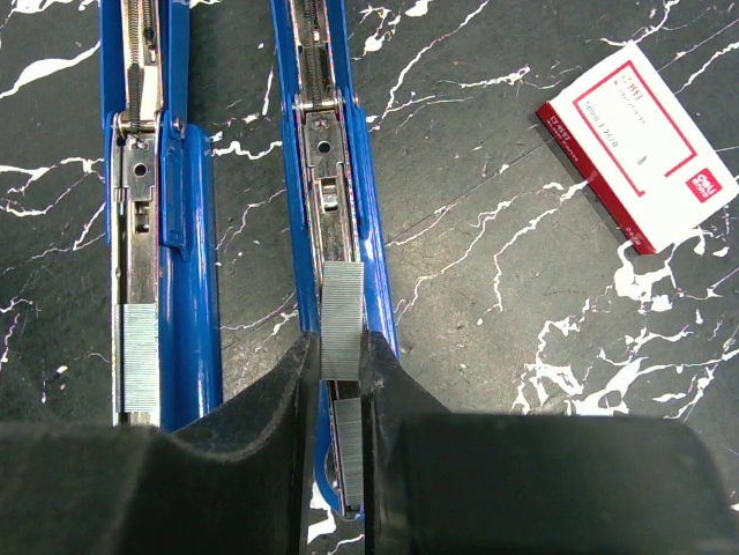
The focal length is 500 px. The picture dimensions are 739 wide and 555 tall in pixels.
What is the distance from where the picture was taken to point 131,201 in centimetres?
16.5

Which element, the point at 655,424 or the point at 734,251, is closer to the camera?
the point at 655,424

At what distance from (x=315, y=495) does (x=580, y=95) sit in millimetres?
176

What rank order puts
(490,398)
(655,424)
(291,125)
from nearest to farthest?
(655,424) → (291,125) → (490,398)

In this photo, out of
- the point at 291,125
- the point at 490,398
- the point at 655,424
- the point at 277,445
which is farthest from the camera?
the point at 490,398

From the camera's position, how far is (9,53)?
192mm

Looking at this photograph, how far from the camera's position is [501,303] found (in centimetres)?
19.0

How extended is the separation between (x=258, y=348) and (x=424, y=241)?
75mm

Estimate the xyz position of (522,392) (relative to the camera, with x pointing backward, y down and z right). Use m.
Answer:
(-0.190, 0.044, 0.058)

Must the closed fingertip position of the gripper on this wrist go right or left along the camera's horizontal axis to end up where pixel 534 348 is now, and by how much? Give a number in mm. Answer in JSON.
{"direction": "right", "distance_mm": 71}

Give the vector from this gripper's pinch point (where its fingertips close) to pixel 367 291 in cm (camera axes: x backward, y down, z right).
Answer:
(-2.4, -1.4, 0.8)

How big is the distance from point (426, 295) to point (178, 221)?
9.3 cm

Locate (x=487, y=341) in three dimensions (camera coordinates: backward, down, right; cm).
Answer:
(-19.0, 2.4, 4.5)

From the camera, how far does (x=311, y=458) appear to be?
0.109 m

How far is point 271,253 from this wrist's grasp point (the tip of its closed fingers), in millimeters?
58

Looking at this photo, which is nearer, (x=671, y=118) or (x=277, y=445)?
(x=277, y=445)

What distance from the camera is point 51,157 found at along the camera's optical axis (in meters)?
0.191

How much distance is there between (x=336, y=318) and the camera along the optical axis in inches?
5.73

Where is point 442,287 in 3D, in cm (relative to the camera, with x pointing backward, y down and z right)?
(-19.0, 0.4, 2.8)

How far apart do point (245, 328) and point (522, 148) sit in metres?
0.126

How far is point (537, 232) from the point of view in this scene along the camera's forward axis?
7.51 inches

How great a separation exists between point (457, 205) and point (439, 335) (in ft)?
0.164

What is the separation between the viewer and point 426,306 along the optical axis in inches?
7.48

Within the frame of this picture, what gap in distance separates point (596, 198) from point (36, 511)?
19.8cm

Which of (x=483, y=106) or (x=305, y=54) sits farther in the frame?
(x=483, y=106)

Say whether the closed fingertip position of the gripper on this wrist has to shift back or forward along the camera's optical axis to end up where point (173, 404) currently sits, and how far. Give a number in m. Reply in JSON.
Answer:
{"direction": "forward", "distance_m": 0.020}

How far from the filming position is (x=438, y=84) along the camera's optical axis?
19.2 cm
